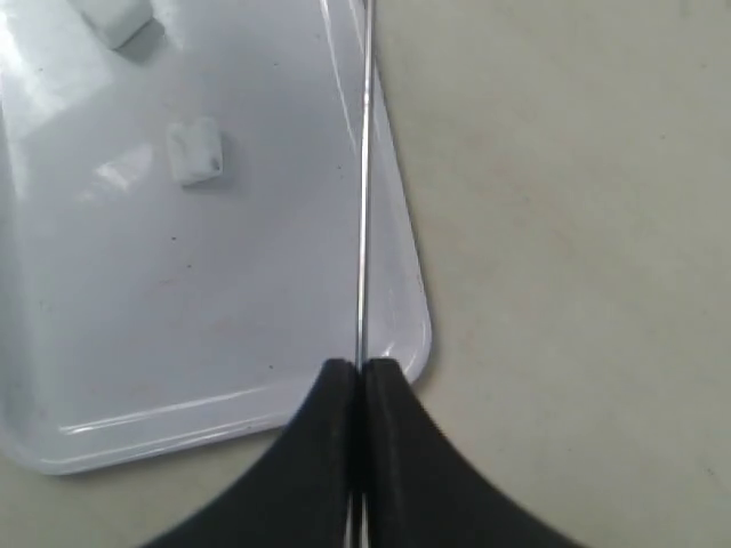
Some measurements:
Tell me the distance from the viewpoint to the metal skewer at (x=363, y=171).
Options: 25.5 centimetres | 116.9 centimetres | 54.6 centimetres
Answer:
25.5 centimetres
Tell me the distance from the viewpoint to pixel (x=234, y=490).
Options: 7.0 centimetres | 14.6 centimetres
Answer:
7.0 centimetres
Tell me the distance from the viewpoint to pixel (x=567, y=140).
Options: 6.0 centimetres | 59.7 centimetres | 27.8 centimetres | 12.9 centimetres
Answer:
27.8 centimetres
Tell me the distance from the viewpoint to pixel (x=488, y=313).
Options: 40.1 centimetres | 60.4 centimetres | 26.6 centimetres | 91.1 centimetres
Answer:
26.6 centimetres
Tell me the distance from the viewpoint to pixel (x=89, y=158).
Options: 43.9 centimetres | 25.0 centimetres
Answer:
25.0 centimetres
